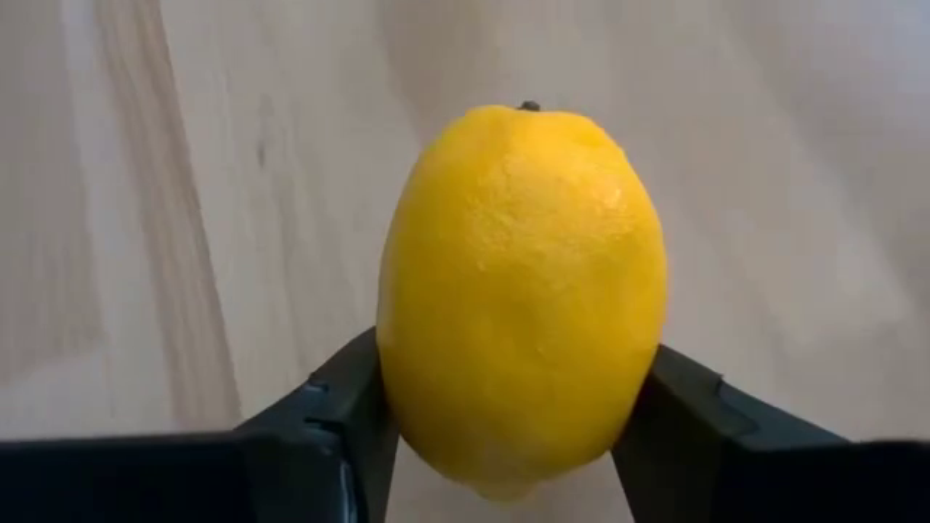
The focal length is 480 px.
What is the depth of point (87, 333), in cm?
17.6
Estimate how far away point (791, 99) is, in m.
0.18
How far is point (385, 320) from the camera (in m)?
0.08
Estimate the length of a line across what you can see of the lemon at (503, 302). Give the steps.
Actual span ≈ 4.7 cm
Edge pixels: (380, 292), (662, 317)
Span in the image = √((662 − 380)² + (317 − 292)²) = 283 px
